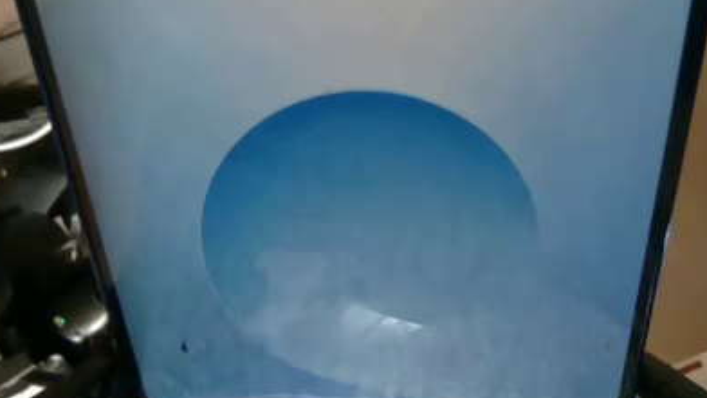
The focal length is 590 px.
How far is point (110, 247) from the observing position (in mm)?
82

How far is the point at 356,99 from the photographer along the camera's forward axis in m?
0.070

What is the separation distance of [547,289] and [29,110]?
53.4cm

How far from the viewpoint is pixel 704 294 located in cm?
87.3

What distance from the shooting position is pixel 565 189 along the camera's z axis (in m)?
0.072

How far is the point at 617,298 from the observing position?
0.078 metres

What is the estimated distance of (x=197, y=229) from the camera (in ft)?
0.260

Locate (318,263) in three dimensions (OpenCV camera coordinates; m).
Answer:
(-0.005, 0.009, 0.080)

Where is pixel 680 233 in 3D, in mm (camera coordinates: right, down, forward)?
(497, 52, 864)

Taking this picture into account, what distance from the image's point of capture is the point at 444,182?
74mm

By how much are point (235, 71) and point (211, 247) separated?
25 mm

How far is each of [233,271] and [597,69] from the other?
2.10 inches

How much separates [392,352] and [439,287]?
13 millimetres

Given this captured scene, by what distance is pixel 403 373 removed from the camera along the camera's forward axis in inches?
3.43

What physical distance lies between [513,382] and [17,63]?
0.489 m

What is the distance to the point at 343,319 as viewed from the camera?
8.4 centimetres

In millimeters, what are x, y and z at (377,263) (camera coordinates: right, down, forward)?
(3, 9, 80)
